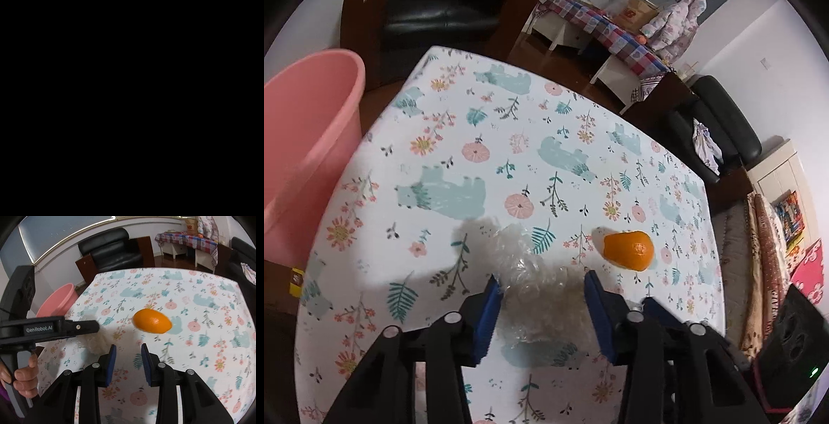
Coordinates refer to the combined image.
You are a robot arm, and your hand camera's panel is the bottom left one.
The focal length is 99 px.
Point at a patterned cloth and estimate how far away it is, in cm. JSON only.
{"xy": [200, 344], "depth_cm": 11.8}
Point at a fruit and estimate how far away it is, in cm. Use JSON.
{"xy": [152, 324], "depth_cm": 14.5}
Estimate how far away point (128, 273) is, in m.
0.294
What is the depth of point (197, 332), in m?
0.130
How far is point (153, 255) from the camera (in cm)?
101.8
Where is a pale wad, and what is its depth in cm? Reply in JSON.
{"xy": [95, 342], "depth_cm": 17.2}
